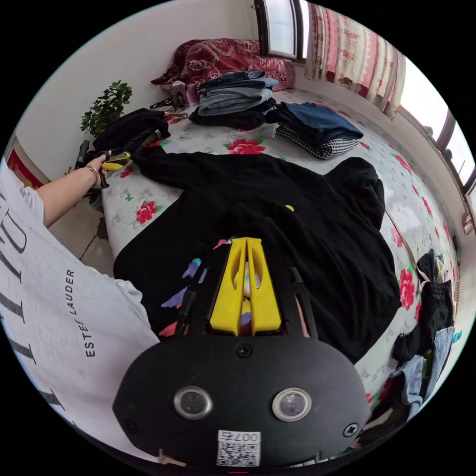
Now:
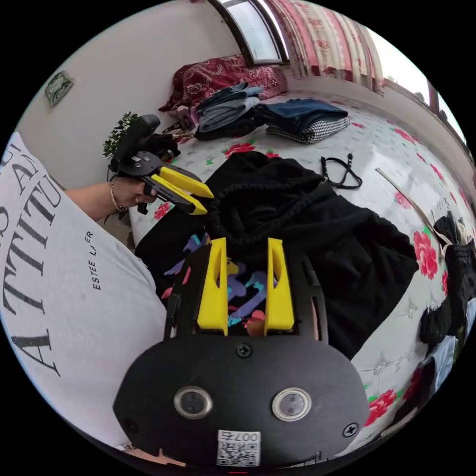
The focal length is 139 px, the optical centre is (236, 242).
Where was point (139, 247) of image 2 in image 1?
[119, 259]
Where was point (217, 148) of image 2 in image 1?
[217, 138]
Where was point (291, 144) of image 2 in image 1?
[305, 155]
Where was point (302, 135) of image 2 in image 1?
[317, 148]
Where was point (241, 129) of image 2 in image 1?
[248, 122]
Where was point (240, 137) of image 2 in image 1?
[245, 131]
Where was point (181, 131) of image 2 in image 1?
[172, 109]
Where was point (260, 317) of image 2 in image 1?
hidden
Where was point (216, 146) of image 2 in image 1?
[216, 136]
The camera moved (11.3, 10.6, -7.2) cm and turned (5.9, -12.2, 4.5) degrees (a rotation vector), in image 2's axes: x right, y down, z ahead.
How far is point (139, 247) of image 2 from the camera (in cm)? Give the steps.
Same point in image 1: (119, 259)
Lens distortion: too large to triangulate
Estimated depth ~ 50.0 cm
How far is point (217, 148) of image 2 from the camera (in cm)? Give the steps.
Same point in image 1: (217, 138)
Lens distortion: too large to triangulate
Estimated depth ~ 71.9 cm
